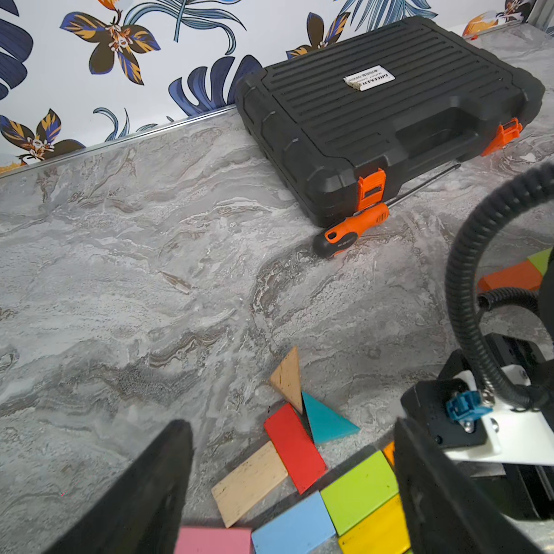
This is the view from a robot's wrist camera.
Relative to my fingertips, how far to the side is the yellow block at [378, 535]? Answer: right 6.5 centimeters
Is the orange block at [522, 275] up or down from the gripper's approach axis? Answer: down
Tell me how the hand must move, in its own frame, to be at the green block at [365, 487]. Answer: right 5.9 centimeters, then down 18.0 centimeters, then forward 8.5 centimeters
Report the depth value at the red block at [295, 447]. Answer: 26.9 centimeters
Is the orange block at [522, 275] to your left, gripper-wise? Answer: no
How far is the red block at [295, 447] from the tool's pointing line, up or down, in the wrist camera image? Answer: down 16.8 centimeters
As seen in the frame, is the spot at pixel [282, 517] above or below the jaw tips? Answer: below
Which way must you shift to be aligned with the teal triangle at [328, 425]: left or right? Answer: right
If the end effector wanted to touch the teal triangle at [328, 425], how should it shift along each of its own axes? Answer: right 3.1 centimeters, then down 15.5 centimeters, then forward 11.9 centimeters
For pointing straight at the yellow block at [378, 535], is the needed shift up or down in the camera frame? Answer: down
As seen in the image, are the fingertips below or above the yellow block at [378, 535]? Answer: above
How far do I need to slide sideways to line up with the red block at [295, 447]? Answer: right 0.2 centimeters
